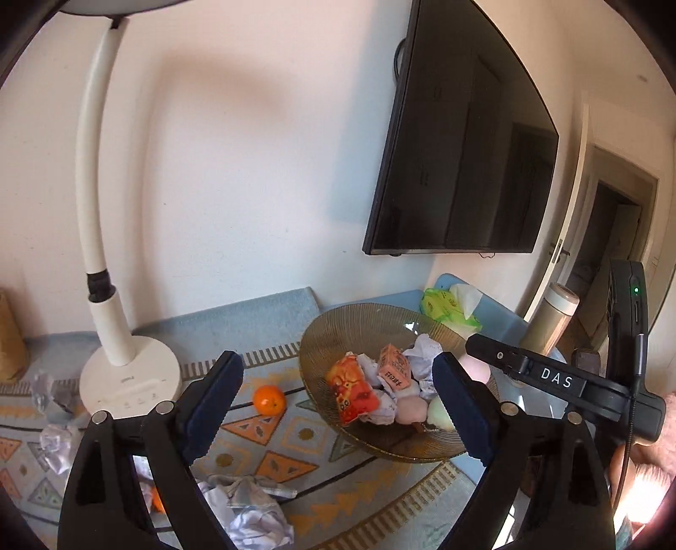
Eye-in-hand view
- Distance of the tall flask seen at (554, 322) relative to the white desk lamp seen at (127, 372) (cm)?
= 64.6
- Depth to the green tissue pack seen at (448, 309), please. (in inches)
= 18.8
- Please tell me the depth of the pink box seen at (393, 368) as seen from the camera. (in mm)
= 297
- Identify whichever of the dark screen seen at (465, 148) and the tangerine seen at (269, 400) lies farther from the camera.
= dark screen
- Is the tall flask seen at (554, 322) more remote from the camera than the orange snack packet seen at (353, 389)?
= yes
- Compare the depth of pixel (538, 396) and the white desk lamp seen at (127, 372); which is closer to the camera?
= white desk lamp seen at (127, 372)
